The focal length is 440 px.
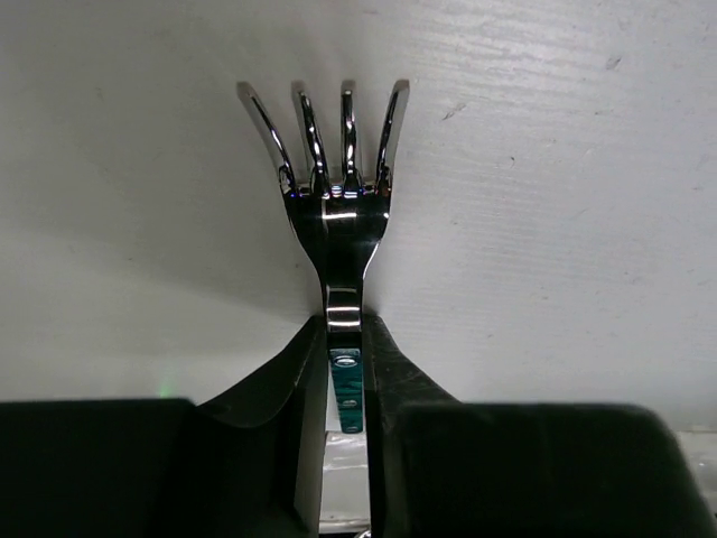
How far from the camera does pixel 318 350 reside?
0.367ft

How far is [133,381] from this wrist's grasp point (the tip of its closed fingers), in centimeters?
8.8

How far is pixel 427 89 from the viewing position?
3.02 inches

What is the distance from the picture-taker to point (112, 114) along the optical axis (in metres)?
0.08

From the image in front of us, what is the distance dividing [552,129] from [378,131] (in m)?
0.04

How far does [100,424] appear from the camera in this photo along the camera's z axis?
0.107 feet

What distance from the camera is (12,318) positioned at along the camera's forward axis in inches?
5.04

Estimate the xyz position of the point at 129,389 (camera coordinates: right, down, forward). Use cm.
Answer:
(-9.4, 4.6, 17.5)

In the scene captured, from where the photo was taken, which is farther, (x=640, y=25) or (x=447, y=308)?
(x=447, y=308)

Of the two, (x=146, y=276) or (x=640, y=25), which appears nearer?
(x=640, y=25)

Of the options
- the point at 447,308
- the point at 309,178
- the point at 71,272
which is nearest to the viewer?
the point at 309,178

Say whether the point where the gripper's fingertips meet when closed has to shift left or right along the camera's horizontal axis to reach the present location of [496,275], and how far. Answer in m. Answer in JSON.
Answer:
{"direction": "right", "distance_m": 0.045}

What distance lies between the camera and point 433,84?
76mm

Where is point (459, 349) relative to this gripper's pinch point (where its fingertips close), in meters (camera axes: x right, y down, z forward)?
(0.043, 0.011, 0.015)

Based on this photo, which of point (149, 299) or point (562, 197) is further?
point (149, 299)

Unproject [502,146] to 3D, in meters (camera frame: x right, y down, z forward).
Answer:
(0.028, -0.026, 0.088)

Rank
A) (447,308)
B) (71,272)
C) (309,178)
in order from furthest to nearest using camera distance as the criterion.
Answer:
(447,308)
(71,272)
(309,178)

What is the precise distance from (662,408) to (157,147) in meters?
0.28

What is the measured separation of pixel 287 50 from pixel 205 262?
0.06 m

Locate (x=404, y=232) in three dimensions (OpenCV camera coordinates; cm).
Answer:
(1.1, -1.1, 10.8)

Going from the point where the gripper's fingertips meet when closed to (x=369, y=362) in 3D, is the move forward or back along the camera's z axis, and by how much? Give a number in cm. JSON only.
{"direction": "back", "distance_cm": 5.1}

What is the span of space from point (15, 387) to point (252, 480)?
0.16m

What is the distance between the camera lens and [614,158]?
0.09m

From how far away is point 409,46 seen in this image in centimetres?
7.0

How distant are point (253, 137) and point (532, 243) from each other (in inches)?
2.97

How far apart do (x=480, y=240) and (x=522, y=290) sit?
3.1cm

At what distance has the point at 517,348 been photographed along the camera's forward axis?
6.59 inches
